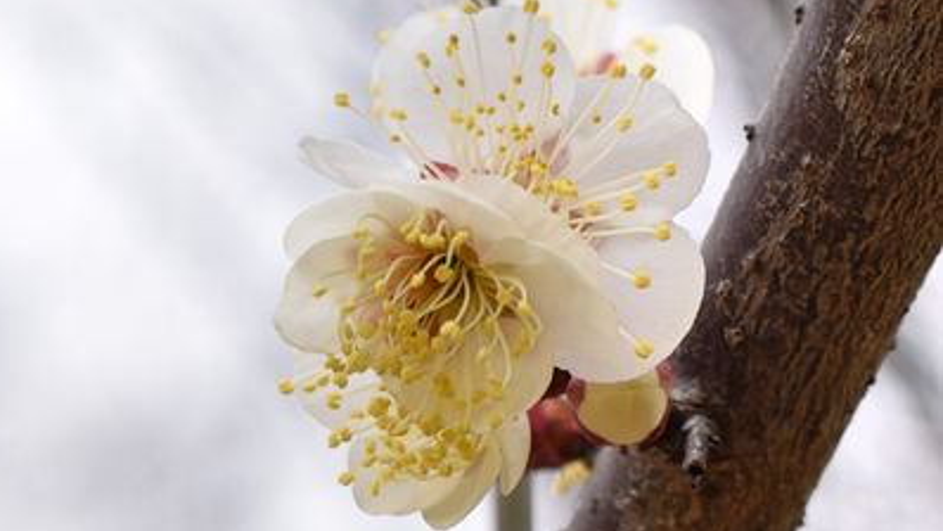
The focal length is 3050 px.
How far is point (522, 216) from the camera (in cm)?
17.3
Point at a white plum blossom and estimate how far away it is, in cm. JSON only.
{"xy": [486, 254], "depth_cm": 17.3}
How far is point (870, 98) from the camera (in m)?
0.166
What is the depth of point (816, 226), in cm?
16.9
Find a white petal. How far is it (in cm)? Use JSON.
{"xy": [470, 84], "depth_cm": 18.4}
